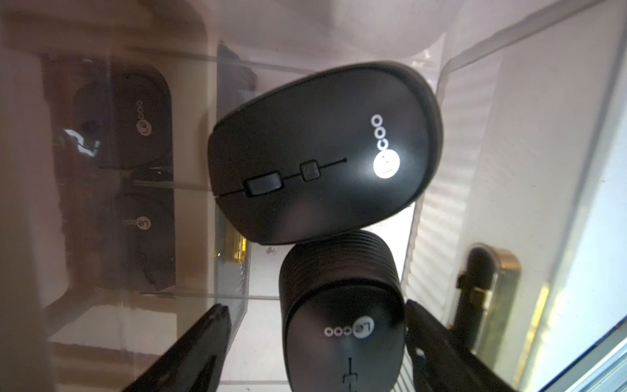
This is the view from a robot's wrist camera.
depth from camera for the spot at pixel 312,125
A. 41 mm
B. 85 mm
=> B
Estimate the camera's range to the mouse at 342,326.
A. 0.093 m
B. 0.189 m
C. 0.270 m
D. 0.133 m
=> A
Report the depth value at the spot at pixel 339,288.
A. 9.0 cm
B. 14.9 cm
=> A
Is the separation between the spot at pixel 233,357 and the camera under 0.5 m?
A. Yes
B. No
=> A
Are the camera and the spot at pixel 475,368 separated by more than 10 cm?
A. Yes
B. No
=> B
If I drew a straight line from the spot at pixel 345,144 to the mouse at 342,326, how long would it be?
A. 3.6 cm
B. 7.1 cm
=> B
